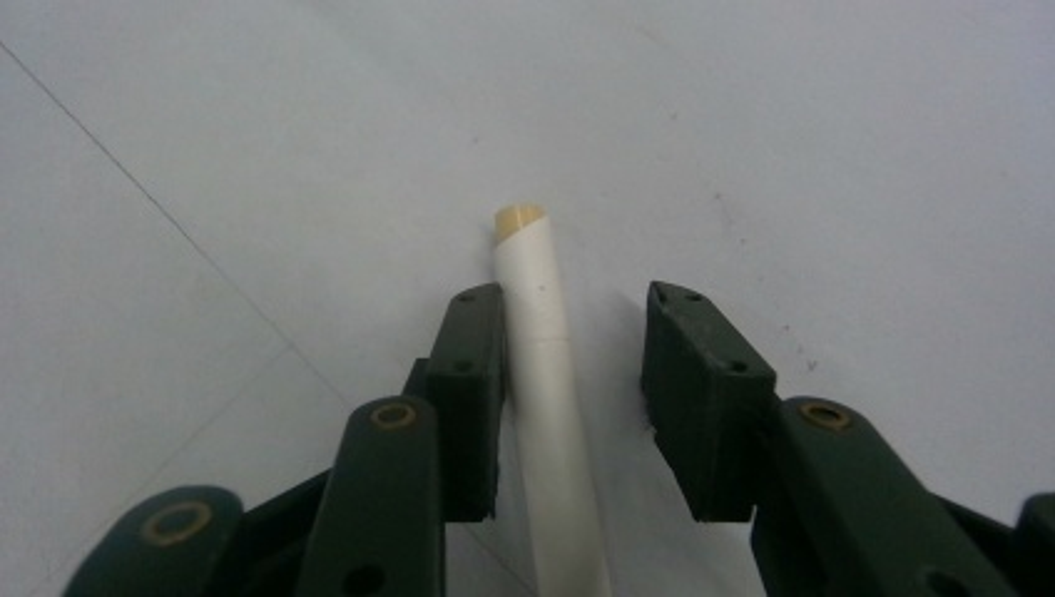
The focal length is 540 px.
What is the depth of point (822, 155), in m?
0.123
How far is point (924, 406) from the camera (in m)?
0.109
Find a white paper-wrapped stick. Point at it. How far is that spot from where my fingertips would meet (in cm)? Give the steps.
Where the fingertips would meet: pixel (569, 329), depth ≈ 11.2 cm
White paper-wrapped stick: pixel (551, 441), depth ≈ 9.9 cm
Ahead = object depth - fingertip depth = 9.9 - 11.2 = -1.3 cm
Right of the fingertips ≈ -0.4 cm
Down from the fingertips ≈ 2.0 cm
Straight-line distance = √(ahead² + right² + down²) = √((-1.3)² + (-0.4)² + 2.0²) = 2.4 cm
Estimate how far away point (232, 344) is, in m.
0.112
